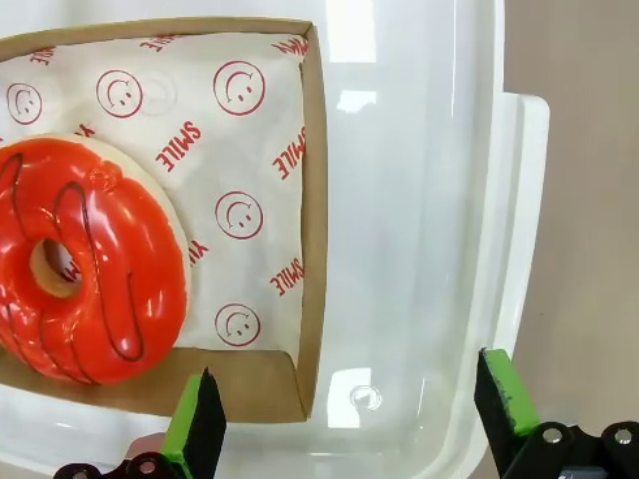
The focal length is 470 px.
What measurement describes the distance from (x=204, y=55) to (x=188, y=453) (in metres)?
0.123

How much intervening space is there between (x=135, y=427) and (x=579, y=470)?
0.186m

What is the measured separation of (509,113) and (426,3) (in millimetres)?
47

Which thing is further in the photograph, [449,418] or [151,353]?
[449,418]

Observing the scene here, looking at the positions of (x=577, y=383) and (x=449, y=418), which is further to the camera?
(x=577, y=383)

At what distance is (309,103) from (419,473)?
0.521ft

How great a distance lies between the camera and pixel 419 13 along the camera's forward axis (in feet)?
0.470

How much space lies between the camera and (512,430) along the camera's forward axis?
0.340 feet

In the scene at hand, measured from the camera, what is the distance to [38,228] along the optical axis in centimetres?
13.8

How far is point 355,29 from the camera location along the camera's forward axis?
0.146 meters

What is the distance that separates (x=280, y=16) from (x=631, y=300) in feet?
0.632

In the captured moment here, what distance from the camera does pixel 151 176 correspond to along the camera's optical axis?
0.533ft

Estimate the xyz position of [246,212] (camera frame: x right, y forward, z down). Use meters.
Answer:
(-0.026, 0.167, -0.009)

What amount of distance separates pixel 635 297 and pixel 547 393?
0.062 metres

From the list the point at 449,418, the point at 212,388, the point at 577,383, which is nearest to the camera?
the point at 212,388

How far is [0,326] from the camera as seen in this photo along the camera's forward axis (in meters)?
0.143

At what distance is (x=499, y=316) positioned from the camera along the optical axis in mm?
155

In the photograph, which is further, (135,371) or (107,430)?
(107,430)

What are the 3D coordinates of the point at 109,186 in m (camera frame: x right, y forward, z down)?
(-0.065, 0.136, -0.016)

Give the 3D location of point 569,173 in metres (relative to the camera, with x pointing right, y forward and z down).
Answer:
(0.098, 0.166, -0.025)

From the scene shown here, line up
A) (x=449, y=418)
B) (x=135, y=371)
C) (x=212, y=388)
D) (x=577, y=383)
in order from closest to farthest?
(x=212, y=388) < (x=135, y=371) < (x=449, y=418) < (x=577, y=383)

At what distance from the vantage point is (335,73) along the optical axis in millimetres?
151

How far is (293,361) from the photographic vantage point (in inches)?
7.21
